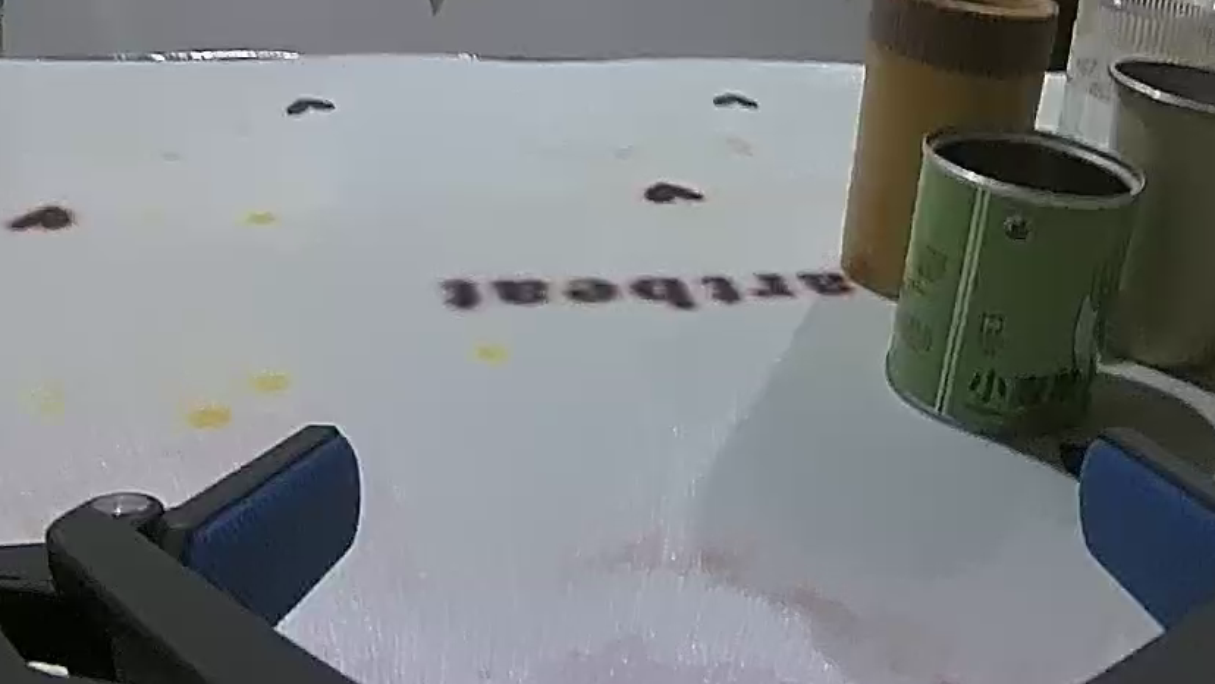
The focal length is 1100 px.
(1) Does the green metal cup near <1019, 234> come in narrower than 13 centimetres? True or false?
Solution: true
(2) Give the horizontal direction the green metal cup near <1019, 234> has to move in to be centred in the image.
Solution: left
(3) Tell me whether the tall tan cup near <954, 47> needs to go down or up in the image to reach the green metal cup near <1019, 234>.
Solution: down
